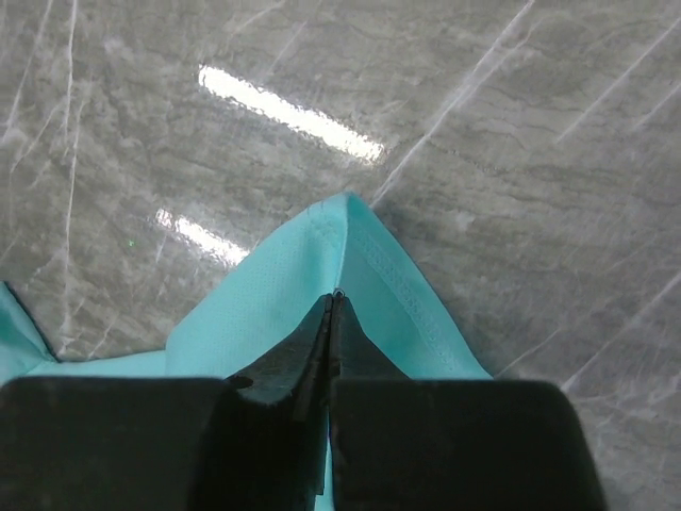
**Question:** Say the depth of the spot at pixel (610, 280). Roughly is fine. Write numbers in words.
**Answer:** Seventeen centimetres.

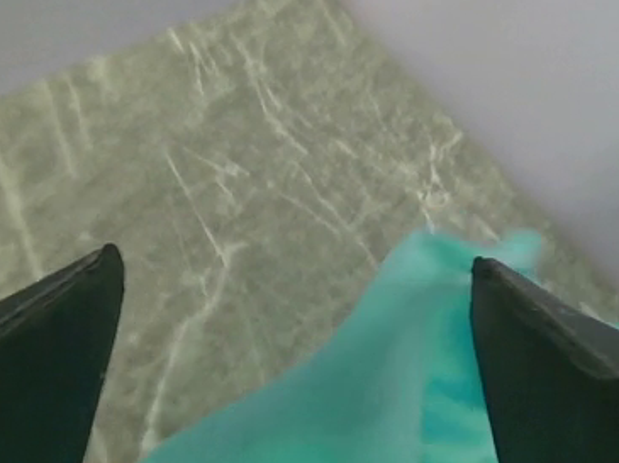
**Question:** Say the depth of the spot at pixel (511, 256). Roughly is fine. Write numbers in words.
**Answer:** Fifty-four centimetres.

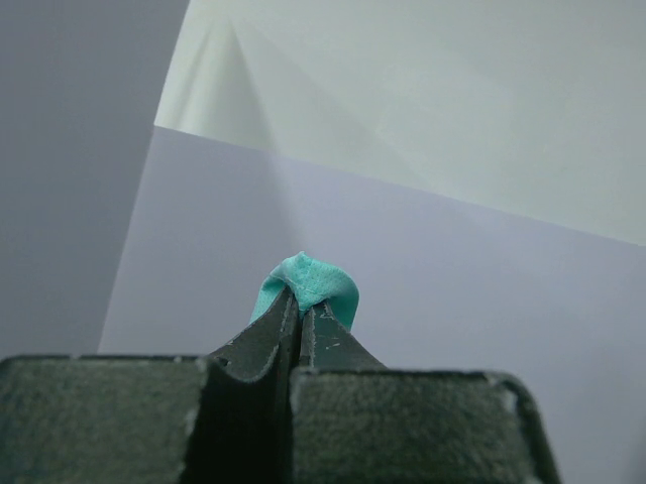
**Question:** Say the depth of the spot at pixel (281, 99). Roughly is fine. Write numbers in words.
**Answer:** Eighty-six centimetres.

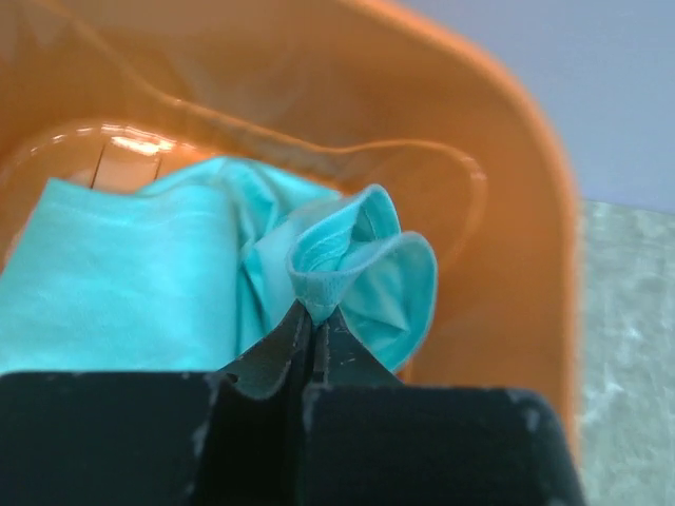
**Question:** Say the depth of the spot at pixel (512, 34). Roughly is fine. Write numbers in words.
**Answer:** Twenty-one centimetres.

